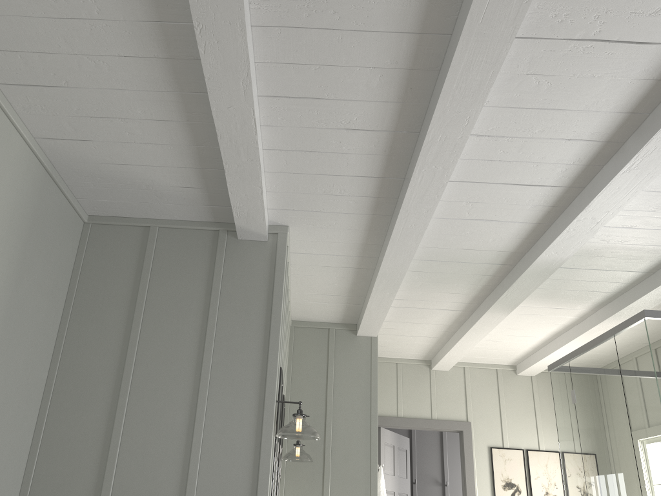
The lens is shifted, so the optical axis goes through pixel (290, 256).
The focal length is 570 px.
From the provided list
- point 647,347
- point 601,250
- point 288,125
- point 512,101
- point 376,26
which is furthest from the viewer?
point 601,250

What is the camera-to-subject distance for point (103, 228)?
3.29 m

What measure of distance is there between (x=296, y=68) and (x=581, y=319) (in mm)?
3381

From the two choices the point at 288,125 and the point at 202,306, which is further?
the point at 202,306

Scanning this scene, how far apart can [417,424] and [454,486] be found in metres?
1.56

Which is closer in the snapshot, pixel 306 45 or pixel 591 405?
pixel 306 45

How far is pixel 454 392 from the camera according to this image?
565cm

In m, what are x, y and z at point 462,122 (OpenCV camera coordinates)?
(0.66, -0.51, 2.18)

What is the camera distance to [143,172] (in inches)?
112

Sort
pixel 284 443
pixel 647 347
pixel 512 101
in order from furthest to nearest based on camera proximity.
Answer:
pixel 284 443, pixel 647 347, pixel 512 101

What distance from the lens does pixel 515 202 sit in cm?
288

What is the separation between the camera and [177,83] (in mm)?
2229

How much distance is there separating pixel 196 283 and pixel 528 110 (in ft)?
6.11

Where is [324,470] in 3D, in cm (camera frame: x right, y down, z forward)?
(26, 164, 439)

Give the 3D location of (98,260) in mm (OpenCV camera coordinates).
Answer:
(-1081, 21, 3210)

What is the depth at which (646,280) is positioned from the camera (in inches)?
142

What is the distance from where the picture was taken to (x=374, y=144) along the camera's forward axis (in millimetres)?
2512

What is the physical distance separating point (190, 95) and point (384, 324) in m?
3.06

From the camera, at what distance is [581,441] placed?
3.55m

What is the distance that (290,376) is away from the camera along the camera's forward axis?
4692 millimetres

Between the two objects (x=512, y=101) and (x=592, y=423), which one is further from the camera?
(x=592, y=423)

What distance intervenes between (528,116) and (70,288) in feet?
8.00

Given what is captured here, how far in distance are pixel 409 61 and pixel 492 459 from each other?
4483mm
